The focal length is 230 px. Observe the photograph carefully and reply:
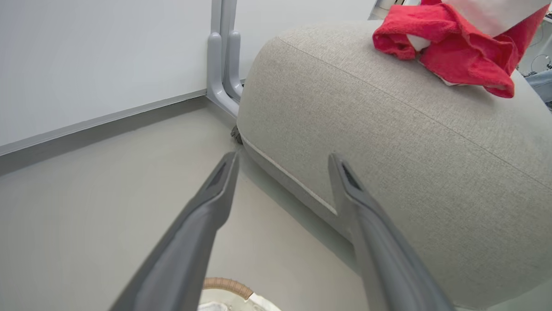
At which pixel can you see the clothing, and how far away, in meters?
(451, 49), 0.285 meters

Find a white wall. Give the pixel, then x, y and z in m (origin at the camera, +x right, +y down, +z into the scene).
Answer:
(97, 49), at (-0.335, -0.198, 0.405)

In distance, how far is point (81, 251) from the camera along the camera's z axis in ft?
1.20

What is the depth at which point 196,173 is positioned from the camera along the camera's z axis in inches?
21.09

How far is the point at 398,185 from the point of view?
308 millimetres

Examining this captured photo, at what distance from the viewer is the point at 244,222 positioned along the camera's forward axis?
475mm

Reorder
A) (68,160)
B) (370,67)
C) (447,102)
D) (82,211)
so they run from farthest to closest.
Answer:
(68,160)
(82,211)
(370,67)
(447,102)

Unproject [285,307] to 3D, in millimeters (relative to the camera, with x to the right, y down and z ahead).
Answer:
(17, 256, 383)

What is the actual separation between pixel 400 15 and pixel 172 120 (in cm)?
58.7

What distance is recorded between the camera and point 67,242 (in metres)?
0.37

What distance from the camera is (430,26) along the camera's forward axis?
0.28 m

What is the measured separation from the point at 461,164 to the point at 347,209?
26.9 centimetres

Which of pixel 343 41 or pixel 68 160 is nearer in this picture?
pixel 343 41

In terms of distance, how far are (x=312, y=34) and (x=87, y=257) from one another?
53.2 centimetres

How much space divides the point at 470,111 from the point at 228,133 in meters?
0.54

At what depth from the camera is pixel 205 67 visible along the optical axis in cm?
61.7

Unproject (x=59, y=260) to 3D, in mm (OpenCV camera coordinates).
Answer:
(-348, 168, 350)

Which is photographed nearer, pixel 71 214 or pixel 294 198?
pixel 71 214

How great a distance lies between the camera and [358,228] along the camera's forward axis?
0.252 ft
